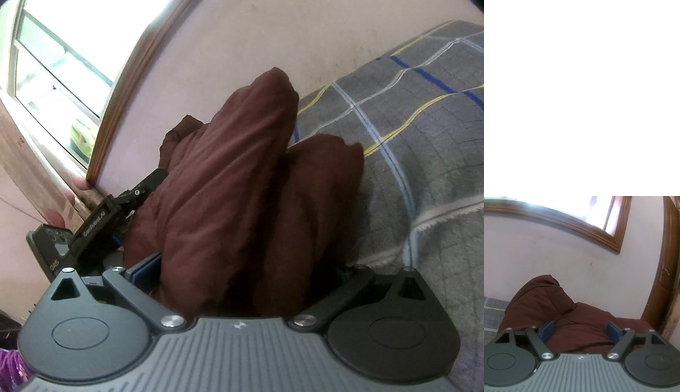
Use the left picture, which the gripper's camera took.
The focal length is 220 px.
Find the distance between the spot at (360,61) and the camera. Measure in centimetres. 37.4 cm
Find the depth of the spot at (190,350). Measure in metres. 0.048 m
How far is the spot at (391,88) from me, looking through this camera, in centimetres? 19.9 cm
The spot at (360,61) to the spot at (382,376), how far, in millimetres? 566 mm
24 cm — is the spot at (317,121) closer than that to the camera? No
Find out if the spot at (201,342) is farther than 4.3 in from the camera No
